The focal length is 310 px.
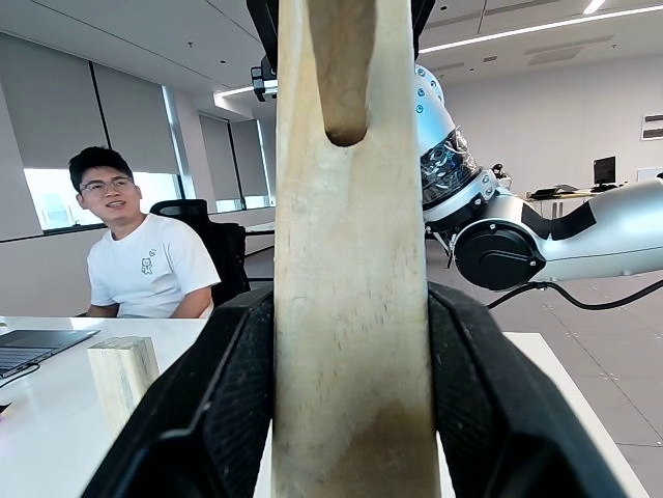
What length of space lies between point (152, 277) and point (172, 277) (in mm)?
66

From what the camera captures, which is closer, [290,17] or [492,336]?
[492,336]

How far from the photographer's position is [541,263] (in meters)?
0.282

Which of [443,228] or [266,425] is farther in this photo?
[443,228]

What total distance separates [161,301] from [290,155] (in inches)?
49.52

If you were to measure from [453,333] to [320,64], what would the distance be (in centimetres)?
6.2

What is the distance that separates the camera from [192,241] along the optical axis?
1.157m

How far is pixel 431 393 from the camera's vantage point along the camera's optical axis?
0.243 feet

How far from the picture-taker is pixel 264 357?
0.245 ft

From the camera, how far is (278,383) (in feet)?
0.254

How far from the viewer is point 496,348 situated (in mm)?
59

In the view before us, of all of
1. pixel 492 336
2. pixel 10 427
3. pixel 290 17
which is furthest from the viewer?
pixel 10 427

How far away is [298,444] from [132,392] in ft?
0.613

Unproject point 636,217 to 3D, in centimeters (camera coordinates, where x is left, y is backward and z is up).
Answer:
(-23.9, -25.5, 4.2)

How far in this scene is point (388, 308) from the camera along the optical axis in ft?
0.252

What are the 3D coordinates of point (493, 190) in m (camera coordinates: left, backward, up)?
(-0.138, -0.290, 0.072)

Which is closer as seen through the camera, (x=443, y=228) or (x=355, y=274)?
(x=355, y=274)

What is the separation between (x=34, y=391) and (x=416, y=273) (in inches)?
33.71

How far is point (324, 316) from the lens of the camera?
3.06 inches

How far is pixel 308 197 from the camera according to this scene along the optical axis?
3.18 inches

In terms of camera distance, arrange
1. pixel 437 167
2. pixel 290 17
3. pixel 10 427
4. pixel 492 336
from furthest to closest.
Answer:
pixel 10 427 → pixel 437 167 → pixel 290 17 → pixel 492 336

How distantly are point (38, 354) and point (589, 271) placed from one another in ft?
3.566

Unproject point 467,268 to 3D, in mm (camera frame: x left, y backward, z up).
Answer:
(-120, -302, 1)
